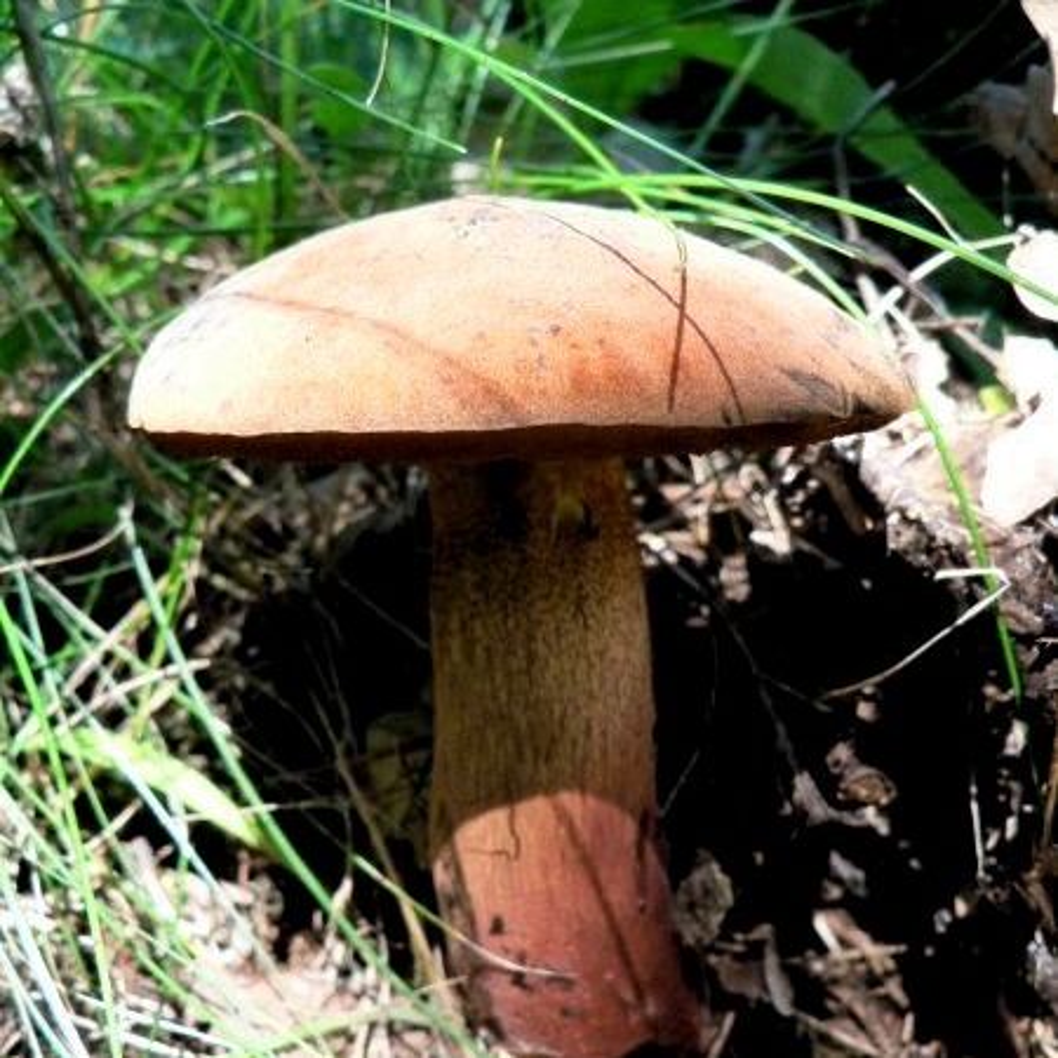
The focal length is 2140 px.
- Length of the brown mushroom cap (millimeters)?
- Estimated 97 millimeters.
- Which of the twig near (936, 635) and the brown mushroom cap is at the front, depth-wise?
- the brown mushroom cap
